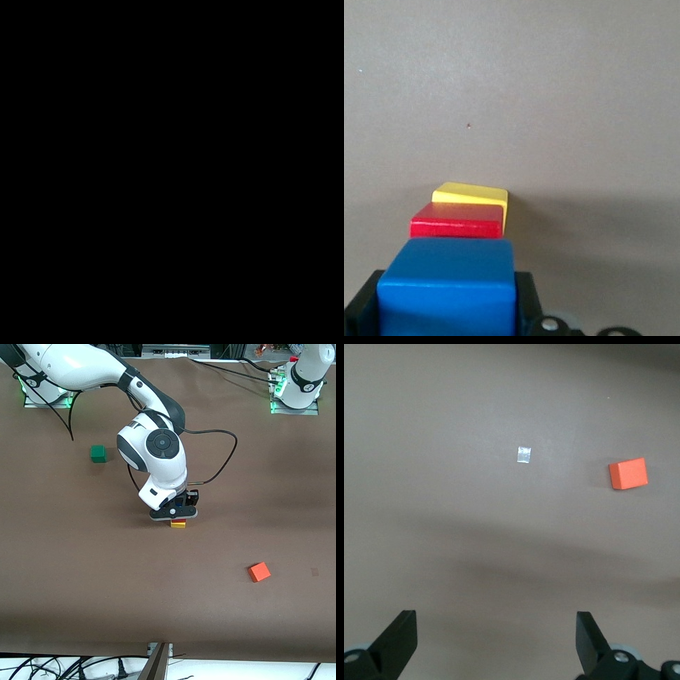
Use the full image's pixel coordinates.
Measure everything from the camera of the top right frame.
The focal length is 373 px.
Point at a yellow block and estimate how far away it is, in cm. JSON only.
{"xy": [471, 193], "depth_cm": 26.0}
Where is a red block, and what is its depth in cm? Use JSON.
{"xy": [456, 222], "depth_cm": 19.5}
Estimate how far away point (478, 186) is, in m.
0.287
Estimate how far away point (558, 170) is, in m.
0.285
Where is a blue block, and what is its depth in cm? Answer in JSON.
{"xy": [447, 307], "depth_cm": 13.1}
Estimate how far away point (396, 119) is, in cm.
29.3
